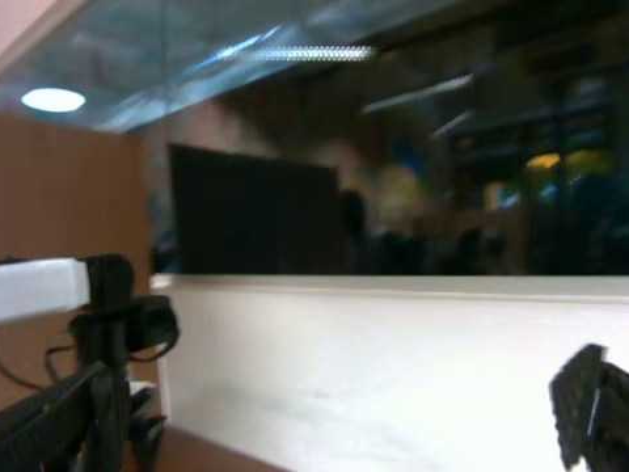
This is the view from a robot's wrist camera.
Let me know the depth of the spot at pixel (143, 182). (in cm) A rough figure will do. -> The estimated depth of the spot at pixel (143, 182) from the camera is 111 centimeters.
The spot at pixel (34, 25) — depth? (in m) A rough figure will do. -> The distance between the lens and the spot at pixel (34, 25) is 0.99 meters.
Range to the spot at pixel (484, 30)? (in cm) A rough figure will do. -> The camera is separated from the spot at pixel (484, 30) by 107 centimeters.
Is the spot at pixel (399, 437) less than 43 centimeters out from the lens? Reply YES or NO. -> NO.
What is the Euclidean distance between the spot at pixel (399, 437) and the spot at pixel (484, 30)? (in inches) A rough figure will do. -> Measured in 3D, the distance from the spot at pixel (399, 437) to the spot at pixel (484, 30) is 39 inches.
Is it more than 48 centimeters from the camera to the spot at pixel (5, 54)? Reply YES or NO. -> YES.
